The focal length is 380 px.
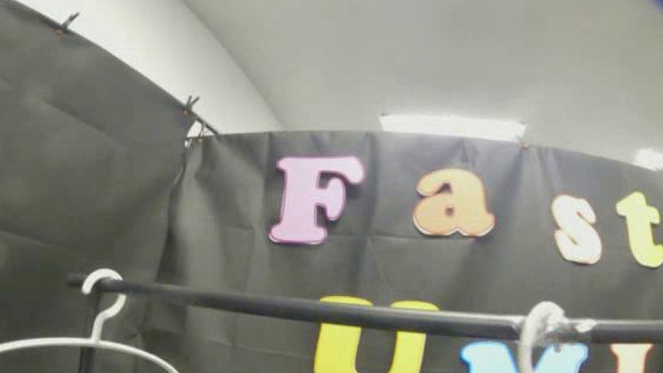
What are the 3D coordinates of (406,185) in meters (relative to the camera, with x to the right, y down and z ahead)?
(0.249, -0.011, 1.217)

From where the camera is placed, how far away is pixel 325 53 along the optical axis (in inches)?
113.81

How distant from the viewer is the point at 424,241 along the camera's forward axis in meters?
1.087

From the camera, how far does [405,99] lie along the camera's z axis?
124.36 inches

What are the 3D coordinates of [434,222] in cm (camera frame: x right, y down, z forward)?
(32.1, 10.7, 112.1)

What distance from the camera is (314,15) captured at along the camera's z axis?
255.9cm

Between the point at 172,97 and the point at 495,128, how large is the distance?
2679mm

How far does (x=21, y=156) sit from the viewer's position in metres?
0.702

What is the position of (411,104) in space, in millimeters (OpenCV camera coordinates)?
(736, -830, 3193)

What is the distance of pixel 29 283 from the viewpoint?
62.4 centimetres

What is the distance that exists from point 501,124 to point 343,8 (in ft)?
5.441

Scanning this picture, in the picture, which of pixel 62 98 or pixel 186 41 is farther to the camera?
pixel 186 41

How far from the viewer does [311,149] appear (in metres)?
1.367

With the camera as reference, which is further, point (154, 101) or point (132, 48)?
point (132, 48)

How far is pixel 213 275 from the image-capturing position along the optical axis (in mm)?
1067

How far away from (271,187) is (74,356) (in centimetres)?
88.2

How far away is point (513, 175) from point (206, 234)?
3.511 feet

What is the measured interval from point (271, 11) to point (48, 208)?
2443 millimetres

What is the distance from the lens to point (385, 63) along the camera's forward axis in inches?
112.50

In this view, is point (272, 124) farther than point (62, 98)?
Yes

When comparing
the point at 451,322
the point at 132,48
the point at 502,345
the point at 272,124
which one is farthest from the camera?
the point at 272,124

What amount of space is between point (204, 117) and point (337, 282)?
3.487 ft

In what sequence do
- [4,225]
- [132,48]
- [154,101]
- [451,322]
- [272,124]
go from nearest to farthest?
[451,322], [4,225], [154,101], [132,48], [272,124]
